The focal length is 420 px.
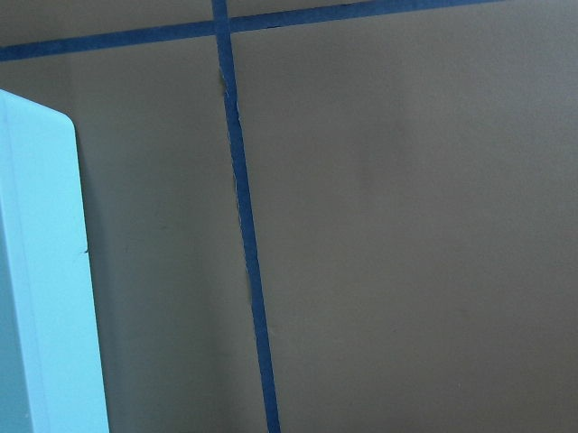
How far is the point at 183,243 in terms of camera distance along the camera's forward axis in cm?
31.5

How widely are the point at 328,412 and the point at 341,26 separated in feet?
0.966

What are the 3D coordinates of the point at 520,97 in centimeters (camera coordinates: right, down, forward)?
(16.8, -8.6, 30.4)

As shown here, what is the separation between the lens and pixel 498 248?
318 millimetres

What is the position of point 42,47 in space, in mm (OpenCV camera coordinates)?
(-176, -119, 296)

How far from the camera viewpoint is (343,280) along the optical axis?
320mm

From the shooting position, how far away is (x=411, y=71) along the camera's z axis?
301 millimetres

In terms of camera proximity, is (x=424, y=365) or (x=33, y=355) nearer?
(x=33, y=355)

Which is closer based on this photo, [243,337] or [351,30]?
[351,30]

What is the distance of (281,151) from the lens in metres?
0.307

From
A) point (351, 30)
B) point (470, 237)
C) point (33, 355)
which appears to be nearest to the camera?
point (33, 355)

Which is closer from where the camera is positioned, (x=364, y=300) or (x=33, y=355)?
(x=33, y=355)

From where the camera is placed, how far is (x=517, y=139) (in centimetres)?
30.8

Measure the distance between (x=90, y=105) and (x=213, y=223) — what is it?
122 mm

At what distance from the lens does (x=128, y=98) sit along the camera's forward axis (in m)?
0.301

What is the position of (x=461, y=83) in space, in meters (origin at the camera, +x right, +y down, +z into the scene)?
(0.124, -0.095, 0.302)

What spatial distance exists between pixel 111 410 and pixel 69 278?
0.417ft

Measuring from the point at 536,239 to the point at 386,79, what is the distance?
16.7cm

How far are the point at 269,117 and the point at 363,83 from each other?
0.072 m

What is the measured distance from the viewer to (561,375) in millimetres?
331

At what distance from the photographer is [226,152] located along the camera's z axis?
0.307 meters

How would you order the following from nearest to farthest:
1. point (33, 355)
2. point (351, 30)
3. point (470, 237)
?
1. point (33, 355)
2. point (351, 30)
3. point (470, 237)

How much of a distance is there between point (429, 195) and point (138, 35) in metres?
0.240
